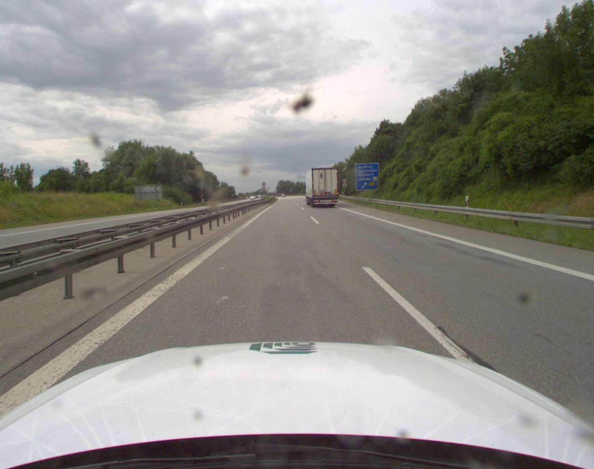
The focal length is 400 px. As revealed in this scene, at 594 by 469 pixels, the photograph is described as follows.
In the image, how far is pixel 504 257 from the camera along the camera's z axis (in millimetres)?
9725

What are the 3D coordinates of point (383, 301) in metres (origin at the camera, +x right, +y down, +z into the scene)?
(1.20, 0.91, 5.86)

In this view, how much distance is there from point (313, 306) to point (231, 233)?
1067 cm

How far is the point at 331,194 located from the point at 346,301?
110ft

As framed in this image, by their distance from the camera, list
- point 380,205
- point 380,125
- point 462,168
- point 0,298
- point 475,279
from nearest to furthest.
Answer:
point 0,298 → point 475,279 → point 462,168 → point 380,205 → point 380,125

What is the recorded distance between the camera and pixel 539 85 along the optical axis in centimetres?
2365

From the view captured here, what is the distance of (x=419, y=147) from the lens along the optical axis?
46.4 m

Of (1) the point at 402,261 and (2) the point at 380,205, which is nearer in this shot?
(1) the point at 402,261

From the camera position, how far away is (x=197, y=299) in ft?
19.6

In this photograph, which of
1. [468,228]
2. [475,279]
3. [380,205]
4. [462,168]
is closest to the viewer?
[475,279]

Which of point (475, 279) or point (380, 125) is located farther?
point (380, 125)

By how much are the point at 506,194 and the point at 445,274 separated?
64.4 ft

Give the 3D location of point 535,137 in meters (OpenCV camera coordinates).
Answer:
(12.86, -5.25, 21.99)

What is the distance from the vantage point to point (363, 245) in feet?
39.0

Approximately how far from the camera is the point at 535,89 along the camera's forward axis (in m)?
23.8

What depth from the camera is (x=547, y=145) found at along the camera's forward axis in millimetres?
21295

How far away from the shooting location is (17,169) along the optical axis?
3862 centimetres

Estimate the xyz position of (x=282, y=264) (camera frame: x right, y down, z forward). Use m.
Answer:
(-0.34, 0.61, 8.71)

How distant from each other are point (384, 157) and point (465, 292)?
56425 mm

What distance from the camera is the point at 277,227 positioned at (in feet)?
59.6

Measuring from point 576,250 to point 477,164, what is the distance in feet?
68.0

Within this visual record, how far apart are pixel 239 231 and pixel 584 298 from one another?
12.2 meters

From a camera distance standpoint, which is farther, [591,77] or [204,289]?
[591,77]
